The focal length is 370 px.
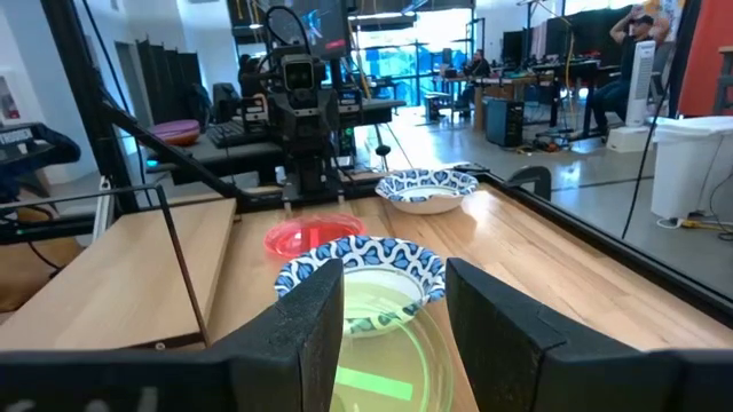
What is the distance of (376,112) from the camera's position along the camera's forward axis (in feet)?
3.828

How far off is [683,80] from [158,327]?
529.0 centimetres

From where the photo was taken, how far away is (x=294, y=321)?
0.220ft

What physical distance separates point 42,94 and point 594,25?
6112 millimetres

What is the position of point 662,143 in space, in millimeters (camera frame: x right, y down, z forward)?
(1881, -409, 2310)

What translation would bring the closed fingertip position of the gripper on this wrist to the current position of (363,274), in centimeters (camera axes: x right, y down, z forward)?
(-1.0, 6.3, 35.2)

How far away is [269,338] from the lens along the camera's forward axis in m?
0.061

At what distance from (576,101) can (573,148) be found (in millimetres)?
669

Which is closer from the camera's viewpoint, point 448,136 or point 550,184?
point 550,184

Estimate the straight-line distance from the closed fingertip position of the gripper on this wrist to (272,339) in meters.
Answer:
0.055

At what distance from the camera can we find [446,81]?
5.107m

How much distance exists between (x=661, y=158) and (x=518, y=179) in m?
2.309

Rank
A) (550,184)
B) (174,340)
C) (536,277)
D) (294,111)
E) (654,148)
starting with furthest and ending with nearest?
(654,148)
(550,184)
(294,111)
(536,277)
(174,340)

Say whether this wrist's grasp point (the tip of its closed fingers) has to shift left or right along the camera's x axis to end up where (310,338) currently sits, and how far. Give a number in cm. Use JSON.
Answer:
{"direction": "left", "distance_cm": 2.0}

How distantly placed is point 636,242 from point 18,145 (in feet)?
8.929

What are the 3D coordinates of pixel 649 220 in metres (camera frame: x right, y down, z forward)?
(1.891, 0.077, 2.424)

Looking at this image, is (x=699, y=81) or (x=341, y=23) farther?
(x=699, y=81)

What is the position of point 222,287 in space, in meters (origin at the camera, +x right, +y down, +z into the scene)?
(-0.179, 0.101, 0.472)

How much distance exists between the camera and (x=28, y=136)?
775 mm

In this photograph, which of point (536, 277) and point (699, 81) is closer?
point (536, 277)

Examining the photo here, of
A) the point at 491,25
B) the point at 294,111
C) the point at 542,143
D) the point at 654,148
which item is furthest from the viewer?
the point at 491,25

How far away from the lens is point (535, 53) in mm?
4572

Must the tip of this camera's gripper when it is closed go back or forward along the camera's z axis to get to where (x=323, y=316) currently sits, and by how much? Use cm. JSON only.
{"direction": "back", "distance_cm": 3.7}

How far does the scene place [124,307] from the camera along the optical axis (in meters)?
0.371

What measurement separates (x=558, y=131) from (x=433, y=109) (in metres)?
1.684

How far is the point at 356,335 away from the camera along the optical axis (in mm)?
320

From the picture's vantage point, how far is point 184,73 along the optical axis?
15.778 feet
